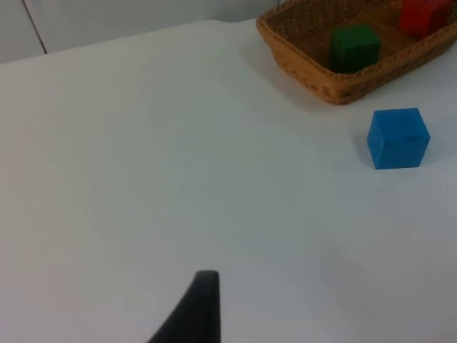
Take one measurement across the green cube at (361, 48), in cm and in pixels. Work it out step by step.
Real span ~ 6.5 cm
Opposite edges: (330, 48), (380, 48)
Span in pixels = 380 - 330 = 50 px
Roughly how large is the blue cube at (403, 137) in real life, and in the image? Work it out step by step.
Real span ~ 7.0 cm
Opposite edges: (367, 140), (429, 136)
Span in pixels = sqrt((429 - 367)**2 + (140 - 136)**2) = 62 px
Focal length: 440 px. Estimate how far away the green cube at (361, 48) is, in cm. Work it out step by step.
Distance from the camera = focal length * real span / span in pixels = 440 * 6.5 / 50 = 57.2 cm
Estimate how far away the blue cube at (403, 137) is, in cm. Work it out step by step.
Distance from the camera = focal length * real span / span in pixels = 440 * 7.0 / 62 = 49.7 cm
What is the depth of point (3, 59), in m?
0.689
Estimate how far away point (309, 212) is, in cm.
48.2
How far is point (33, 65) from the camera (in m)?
0.693
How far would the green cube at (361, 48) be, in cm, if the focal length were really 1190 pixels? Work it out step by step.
Distance from the camera = focal length * real span / span in pixels = 1190 * 6.5 / 50 = 154.7 cm
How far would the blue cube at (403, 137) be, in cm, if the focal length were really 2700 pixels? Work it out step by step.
Distance from the camera = focal length * real span / span in pixels = 2700 * 7.0 / 62 = 304.8 cm
